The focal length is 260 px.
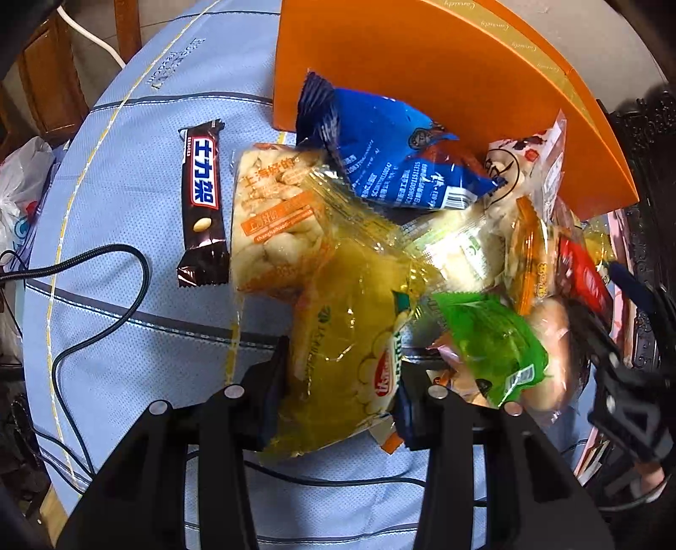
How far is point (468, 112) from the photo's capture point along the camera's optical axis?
0.364 ft

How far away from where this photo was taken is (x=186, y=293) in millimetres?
131

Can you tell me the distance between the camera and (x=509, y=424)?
54 mm

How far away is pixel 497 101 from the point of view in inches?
3.72

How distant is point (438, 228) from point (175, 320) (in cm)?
15.4

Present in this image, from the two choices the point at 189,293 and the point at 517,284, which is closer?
the point at 517,284

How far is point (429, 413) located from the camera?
6.8 centimetres

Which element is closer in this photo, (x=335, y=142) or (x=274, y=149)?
(x=335, y=142)

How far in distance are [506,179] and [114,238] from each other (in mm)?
239

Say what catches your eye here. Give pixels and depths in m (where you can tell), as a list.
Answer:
- clear yellow snack packet (351, 330)
- black cable (132, 307)
- blue tablecloth (127, 360): 0.116 m
- green packet (494, 339): 0.097 m
- orange box (423, 64): 0.086 m
- brown chocolate bar (202, 203): 0.122 m

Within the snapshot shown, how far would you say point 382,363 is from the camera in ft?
0.237

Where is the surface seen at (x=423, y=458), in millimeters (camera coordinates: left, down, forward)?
(-64, 132, 150)

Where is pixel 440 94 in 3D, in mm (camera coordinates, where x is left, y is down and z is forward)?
(-55, -97, 104)

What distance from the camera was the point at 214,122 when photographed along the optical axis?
0.130 m

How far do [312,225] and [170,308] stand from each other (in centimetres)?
9.5

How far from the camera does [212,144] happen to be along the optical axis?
12.7cm

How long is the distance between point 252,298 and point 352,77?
13.1 cm
